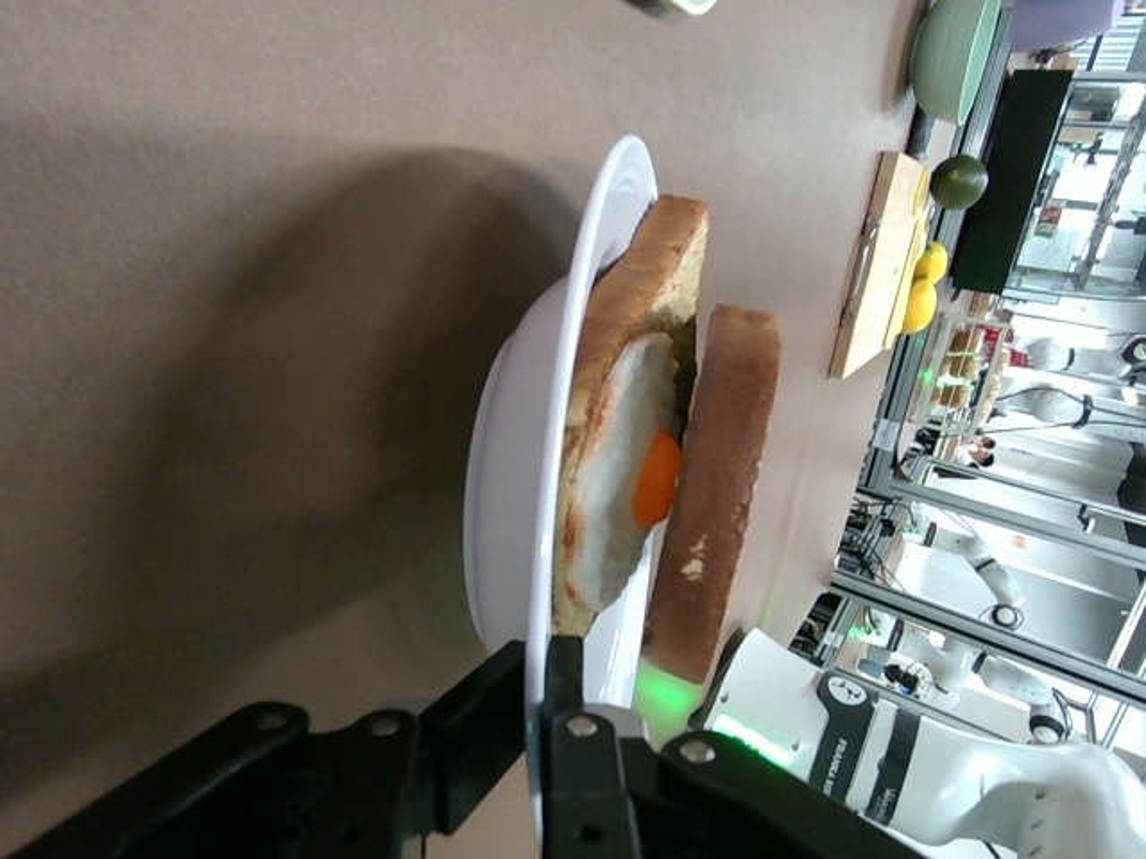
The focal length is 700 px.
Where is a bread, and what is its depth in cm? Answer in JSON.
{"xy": [738, 380], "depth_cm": 15.5}
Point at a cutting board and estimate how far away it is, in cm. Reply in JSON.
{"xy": [892, 237], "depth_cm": 80.5}
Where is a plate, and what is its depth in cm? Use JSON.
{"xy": [520, 425], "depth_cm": 15.6}
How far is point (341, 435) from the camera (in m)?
0.193
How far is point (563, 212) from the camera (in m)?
0.258
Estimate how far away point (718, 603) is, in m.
0.158
